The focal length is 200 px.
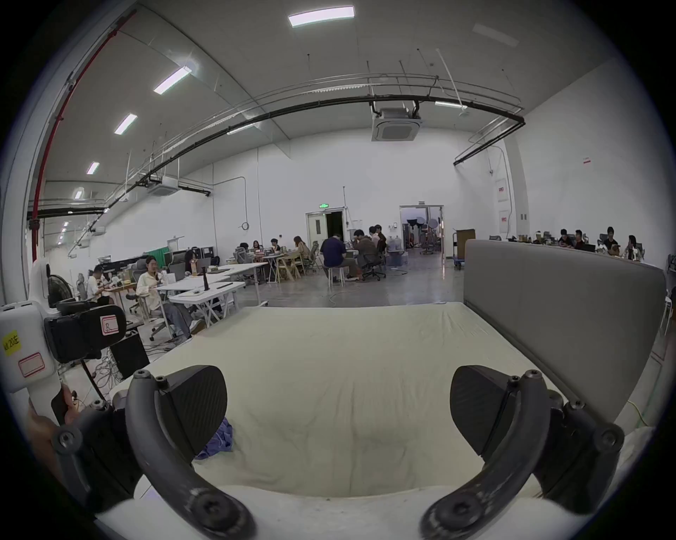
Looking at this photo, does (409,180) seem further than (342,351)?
Yes

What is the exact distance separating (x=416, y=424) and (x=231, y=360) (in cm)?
92.5

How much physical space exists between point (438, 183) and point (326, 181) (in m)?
4.282

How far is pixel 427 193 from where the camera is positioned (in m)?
6.684

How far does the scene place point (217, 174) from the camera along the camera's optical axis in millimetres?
7600

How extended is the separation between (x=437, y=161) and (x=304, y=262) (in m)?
6.277

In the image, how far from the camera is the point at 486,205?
6272 mm

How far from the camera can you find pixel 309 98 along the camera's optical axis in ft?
14.176

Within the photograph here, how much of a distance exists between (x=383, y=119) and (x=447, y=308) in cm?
365.8

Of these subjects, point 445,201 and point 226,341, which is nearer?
point 226,341

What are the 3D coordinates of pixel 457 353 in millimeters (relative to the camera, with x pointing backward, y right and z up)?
(-803, 578, -404)

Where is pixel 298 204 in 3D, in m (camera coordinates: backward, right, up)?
(-7.381, -1.513, 2.549)

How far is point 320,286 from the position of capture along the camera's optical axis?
15.005ft

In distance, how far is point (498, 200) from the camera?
593.0 centimetres

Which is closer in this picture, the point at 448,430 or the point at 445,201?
the point at 448,430

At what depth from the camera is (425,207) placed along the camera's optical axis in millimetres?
6847

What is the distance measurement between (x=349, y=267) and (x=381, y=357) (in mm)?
3957

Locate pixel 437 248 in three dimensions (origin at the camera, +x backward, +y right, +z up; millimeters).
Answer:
(-7347, 3956, 892)

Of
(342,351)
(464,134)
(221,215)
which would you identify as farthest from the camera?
(221,215)

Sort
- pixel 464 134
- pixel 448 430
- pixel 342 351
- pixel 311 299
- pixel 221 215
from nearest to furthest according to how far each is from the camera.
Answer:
pixel 448 430, pixel 342 351, pixel 311 299, pixel 464 134, pixel 221 215

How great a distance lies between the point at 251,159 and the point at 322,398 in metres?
9.229

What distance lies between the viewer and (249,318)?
1.507 m

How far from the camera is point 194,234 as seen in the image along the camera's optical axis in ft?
27.227
